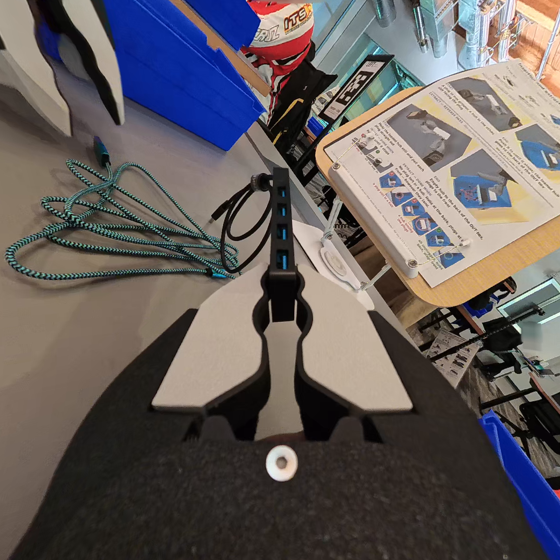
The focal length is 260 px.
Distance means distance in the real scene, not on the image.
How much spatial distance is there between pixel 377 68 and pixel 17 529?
4.667 feet

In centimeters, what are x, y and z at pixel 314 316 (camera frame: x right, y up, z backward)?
(1.3, -1.3, -9.1)

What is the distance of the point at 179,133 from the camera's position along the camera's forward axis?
411mm

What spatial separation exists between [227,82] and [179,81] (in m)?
0.068

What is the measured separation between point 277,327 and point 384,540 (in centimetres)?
24.2

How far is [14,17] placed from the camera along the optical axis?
6.91 inches

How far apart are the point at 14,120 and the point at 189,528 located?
31.1 cm

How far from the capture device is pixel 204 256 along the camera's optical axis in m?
0.269

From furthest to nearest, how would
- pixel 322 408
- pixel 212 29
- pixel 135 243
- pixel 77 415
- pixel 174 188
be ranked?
pixel 212 29 > pixel 174 188 > pixel 135 243 > pixel 77 415 > pixel 322 408

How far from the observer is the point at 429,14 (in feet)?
12.546

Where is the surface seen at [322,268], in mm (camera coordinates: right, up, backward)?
(80, 21, -473)

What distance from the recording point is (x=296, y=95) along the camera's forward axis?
1378 millimetres

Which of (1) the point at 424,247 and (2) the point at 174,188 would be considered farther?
(1) the point at 424,247

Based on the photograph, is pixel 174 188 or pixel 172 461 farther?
pixel 174 188

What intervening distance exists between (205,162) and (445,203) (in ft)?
1.211

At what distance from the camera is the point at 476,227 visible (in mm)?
358

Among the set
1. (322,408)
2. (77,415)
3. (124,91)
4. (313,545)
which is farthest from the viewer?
(124,91)

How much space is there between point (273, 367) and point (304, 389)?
176 mm

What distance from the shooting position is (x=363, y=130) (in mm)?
432

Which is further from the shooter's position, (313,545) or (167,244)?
(167,244)

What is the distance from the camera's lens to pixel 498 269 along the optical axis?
0.340 metres

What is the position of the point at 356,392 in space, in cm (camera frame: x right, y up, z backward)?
(2.0, -2.9, -6.5)

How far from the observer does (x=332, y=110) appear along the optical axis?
1.198 metres
